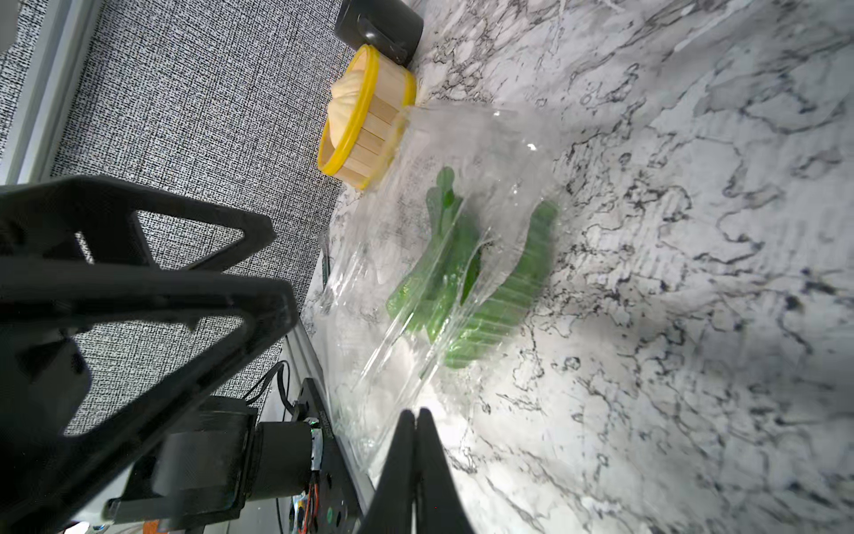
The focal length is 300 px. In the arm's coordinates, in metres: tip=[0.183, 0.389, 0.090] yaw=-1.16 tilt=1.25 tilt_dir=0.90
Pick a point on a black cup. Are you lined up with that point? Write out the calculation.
Black cup: at (378, 23)
Where the gripper would land if lowered vertically: (563, 435)
Error right in the picture ≈ -0.095 m
Error up in the picture ≈ 0.426 m
Picture right, in the arm's axes = (cos(yaw), sin(yaw)) = (cos(-1.16), sin(-1.16)) = (0.399, -0.917)
Picture up, in the arm's axes = (-sin(yaw), cos(yaw)) = (0.917, 0.399)
Move = error right × picture right + error up × picture up = -0.095 × (0.399, -0.917) + 0.426 × (0.917, 0.399) = (0.353, 0.257) m
Target = tip + move = (0.183, 0.389) + (0.353, 0.257) = (0.536, 0.646) m
Length of the move = √(0.353² + 0.257²) = 0.437 m
Lined up (within 0.02 m)? 0.437 ≥ 0.02, so no
